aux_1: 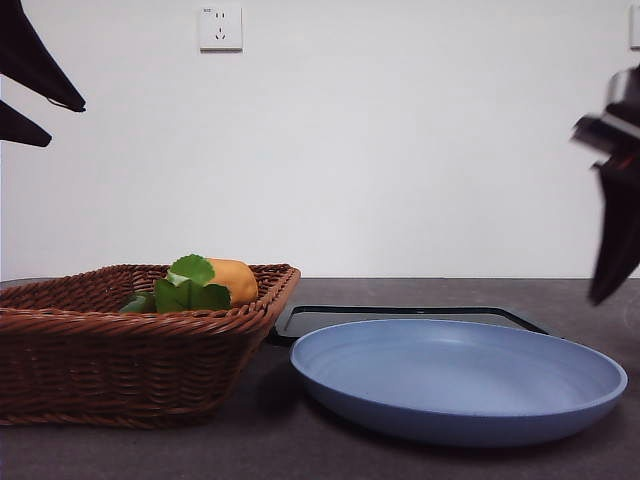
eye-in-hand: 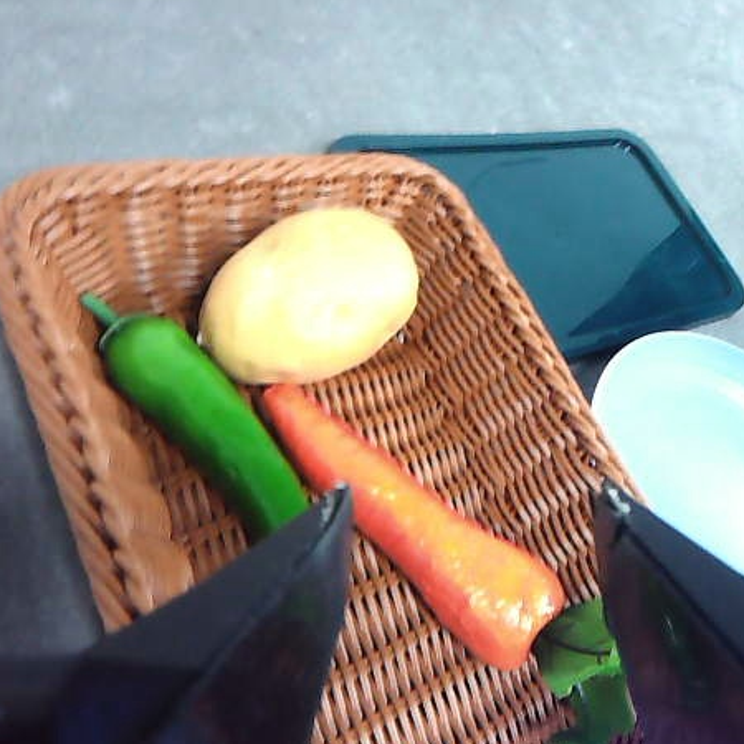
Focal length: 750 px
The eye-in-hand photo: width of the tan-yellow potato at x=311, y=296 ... 6.3 centimetres.
